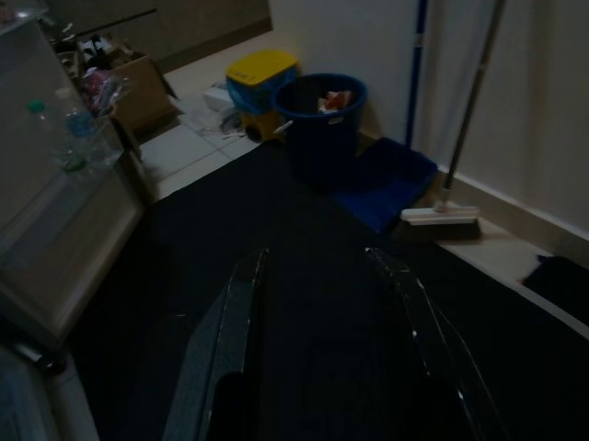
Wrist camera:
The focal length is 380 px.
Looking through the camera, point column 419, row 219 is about 100.2 cm away.
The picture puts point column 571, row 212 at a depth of 85.7 cm.
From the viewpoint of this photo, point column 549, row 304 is 84.9 cm away.
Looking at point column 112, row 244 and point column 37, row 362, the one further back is point column 112, row 244.
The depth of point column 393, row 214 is 106.1 cm.
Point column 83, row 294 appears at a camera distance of 97.4 cm.
